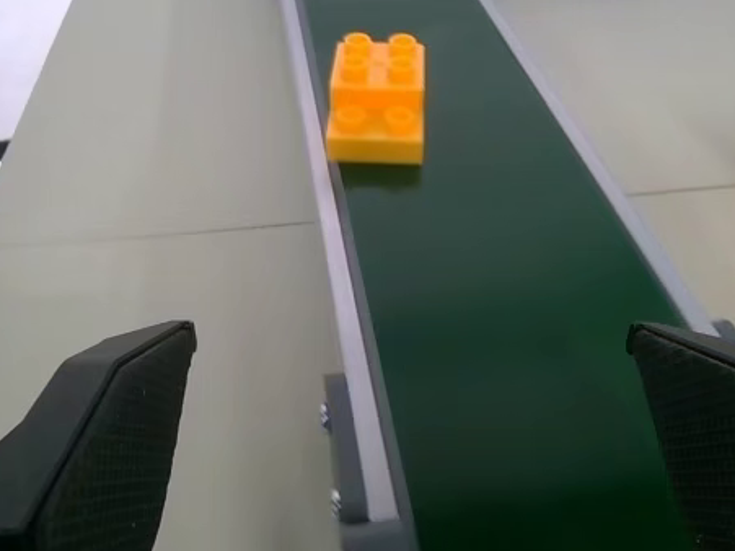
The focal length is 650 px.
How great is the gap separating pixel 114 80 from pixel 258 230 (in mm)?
181

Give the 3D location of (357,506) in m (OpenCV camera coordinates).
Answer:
(-0.002, 0.046, 0.127)

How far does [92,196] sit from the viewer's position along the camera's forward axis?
0.323m

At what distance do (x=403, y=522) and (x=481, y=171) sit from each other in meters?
0.119

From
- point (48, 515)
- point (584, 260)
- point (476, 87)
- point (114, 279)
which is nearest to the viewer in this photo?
point (48, 515)

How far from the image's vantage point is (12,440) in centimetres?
6.4

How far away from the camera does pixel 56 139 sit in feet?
1.185

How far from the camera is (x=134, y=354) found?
82 mm

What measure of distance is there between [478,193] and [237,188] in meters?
0.162

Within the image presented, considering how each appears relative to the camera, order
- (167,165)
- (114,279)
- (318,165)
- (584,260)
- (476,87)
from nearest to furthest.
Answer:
(584,260), (318,165), (476,87), (114,279), (167,165)

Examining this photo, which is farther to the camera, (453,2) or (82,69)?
(82,69)

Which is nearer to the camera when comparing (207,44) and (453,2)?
(453,2)

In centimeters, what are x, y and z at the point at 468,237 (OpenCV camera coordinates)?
(2.9, -1.1, 18.4)

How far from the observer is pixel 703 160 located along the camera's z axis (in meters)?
0.330

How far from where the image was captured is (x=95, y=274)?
0.285 metres

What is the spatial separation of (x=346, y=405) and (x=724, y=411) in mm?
86

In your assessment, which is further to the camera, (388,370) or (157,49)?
(157,49)

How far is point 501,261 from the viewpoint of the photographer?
17.7 cm

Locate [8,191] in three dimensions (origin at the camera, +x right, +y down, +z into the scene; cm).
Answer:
(-18.6, -4.4, 32.9)

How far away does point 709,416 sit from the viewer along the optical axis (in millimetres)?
81

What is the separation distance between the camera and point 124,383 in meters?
0.075

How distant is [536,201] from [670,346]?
0.355 feet

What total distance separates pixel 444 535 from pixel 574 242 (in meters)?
0.096
